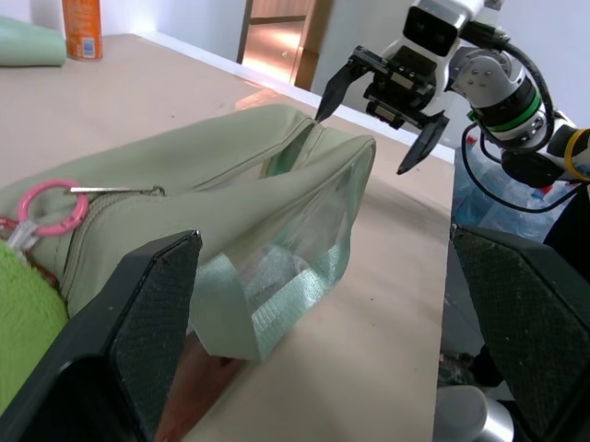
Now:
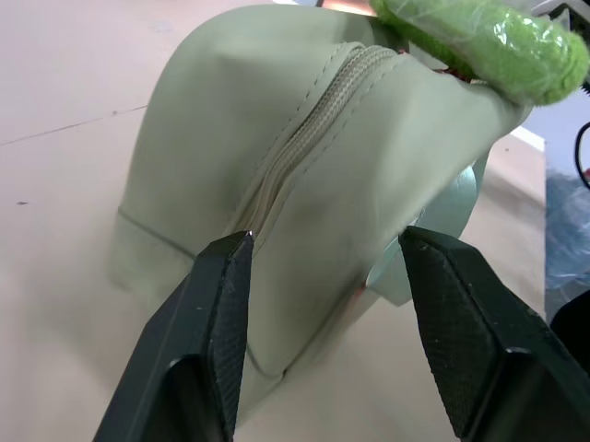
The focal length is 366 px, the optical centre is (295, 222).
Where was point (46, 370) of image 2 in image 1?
out of view
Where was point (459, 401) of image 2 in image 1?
on the gripper
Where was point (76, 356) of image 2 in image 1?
out of view
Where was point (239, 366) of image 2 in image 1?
on the gripper
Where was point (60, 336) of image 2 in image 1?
out of view
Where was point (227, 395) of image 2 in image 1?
on the gripper
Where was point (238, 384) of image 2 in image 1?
on the gripper
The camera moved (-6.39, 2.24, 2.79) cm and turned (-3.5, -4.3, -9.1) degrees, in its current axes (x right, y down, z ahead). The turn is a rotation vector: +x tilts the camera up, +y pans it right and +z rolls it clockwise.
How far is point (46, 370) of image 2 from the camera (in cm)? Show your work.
Same point in image 1: out of view, so can't triangulate
Depth ~ 15.5 cm
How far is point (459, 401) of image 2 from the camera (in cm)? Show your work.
Same point in image 1: it moves with the camera, so can't triangulate
Depth ~ 7.0 cm
